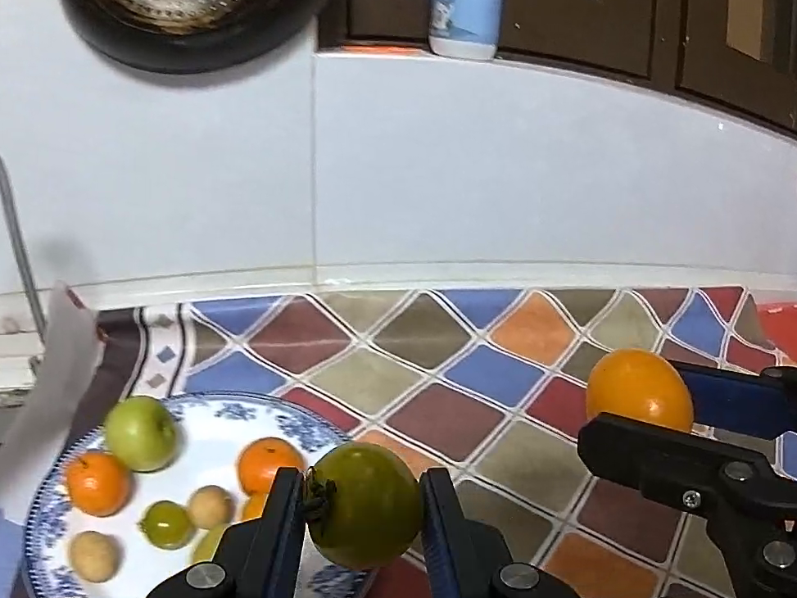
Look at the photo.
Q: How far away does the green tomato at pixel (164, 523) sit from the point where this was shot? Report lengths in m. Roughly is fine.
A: approximately 0.25 meters
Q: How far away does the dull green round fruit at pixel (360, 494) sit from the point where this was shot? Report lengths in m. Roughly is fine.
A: approximately 0.10 meters
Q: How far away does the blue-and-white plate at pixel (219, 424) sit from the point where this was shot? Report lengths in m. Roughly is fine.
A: approximately 0.34 meters
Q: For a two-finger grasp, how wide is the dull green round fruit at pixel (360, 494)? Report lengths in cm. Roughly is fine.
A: approximately 3 centimeters
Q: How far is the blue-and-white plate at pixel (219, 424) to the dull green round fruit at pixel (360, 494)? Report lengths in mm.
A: approximately 260 millimeters
